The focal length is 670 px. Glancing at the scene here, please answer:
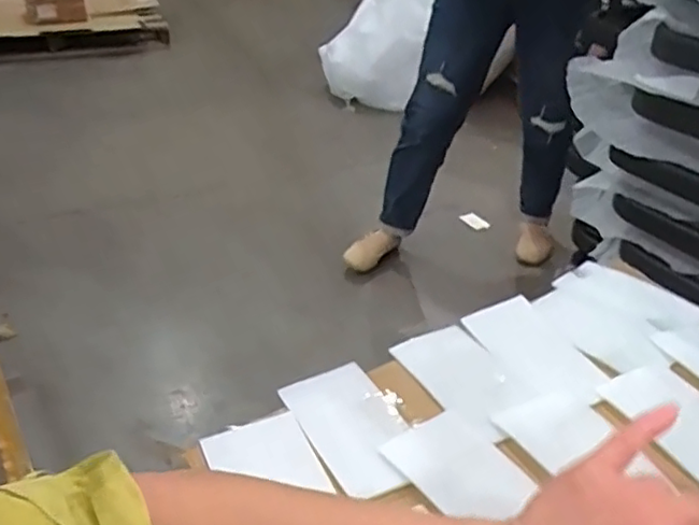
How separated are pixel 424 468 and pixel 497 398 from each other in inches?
4.02

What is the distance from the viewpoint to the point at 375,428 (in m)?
0.548

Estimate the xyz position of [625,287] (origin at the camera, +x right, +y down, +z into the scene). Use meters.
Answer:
(0.308, 0.028, 0.750)

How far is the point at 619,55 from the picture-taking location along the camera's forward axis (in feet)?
3.057

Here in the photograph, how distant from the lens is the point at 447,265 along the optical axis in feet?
7.020

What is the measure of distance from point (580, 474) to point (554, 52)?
55.83 inches

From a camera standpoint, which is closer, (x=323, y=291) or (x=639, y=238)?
(x=639, y=238)

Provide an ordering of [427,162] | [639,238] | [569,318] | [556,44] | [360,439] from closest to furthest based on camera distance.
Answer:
1. [360,439]
2. [569,318]
3. [639,238]
4. [556,44]
5. [427,162]

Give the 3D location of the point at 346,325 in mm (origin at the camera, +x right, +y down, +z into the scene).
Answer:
(-7, 170, 1815)

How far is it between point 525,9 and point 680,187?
82.1 cm

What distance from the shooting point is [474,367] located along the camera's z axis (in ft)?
2.024

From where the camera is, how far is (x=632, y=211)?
1.037m

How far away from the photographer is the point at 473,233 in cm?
215.1

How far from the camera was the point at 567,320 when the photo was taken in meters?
0.691

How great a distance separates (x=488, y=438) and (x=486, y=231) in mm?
1632

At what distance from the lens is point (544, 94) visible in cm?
165.3

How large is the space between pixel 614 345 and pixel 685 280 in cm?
41.8

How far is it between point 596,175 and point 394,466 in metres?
0.795

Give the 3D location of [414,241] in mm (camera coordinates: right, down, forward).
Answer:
(210, -68, 2169)

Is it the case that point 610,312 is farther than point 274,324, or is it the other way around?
point 274,324

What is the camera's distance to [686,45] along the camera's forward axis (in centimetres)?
89.1

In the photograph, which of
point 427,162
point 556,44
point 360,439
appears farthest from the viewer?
point 427,162

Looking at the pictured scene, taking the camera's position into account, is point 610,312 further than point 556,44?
No
